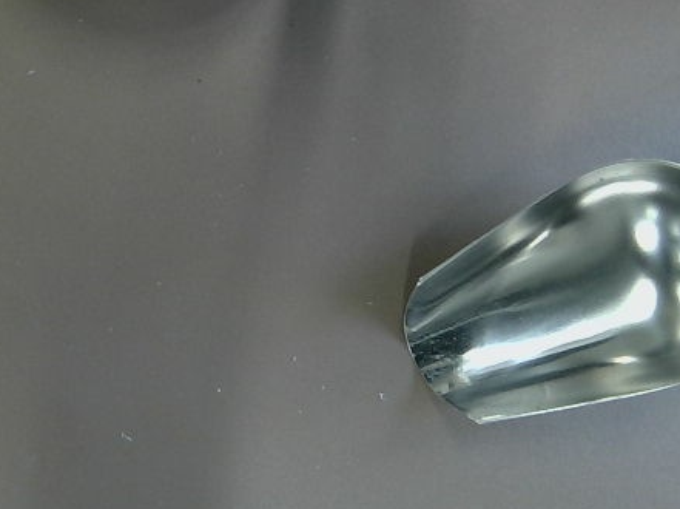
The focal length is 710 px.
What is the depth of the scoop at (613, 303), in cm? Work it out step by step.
Real size ≈ 10.1 cm
Opposite edges: (585, 175), (634, 395)
Size in pixels = √((634 − 585)² + (395 − 175)²) = 225 px
Depth = focal length × real size ÷ size in pixels = 710 × 10.1 ÷ 225 = 31.9 cm
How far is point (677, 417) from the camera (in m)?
0.336
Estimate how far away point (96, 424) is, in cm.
32.5
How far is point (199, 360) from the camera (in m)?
0.329
